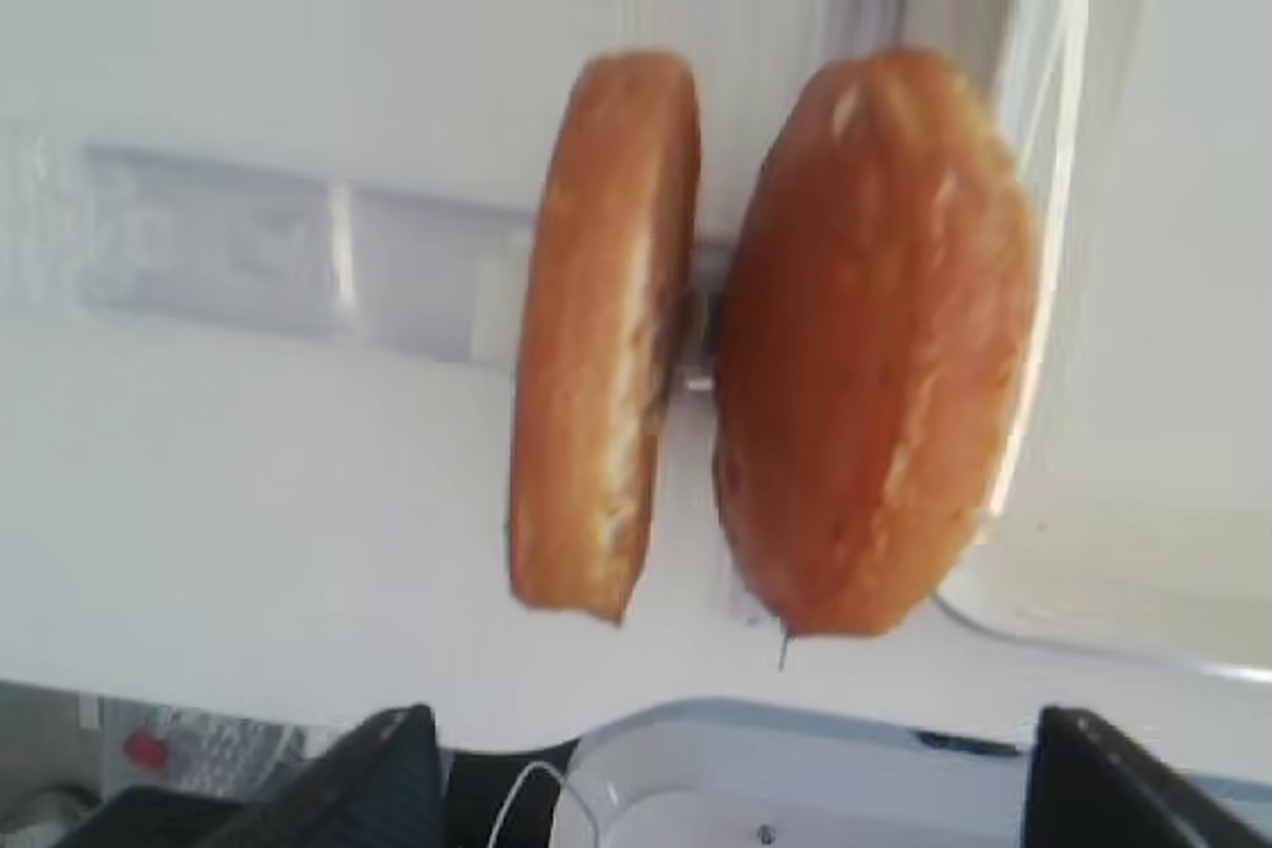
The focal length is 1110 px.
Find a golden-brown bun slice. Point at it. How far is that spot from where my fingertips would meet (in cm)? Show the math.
Where the fingertips would meet: pixel (737, 750), depth ≈ 12.1 cm
Golden-brown bun slice: pixel (617, 209), depth ≈ 15.0 cm
Forward = object depth − fingertip depth = 15.0 − 12.1 = 2.9 cm
Right of the fingertips ≈ -1.6 cm
Down from the fingertips ≈ -6.6 cm
Total distance = √(forward² + right² + down²) = √(2.9² + (-1.6)² + (-6.6)²) = 7.4 cm
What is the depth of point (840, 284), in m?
0.17
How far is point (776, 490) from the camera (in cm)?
19.4
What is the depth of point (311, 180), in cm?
24.0
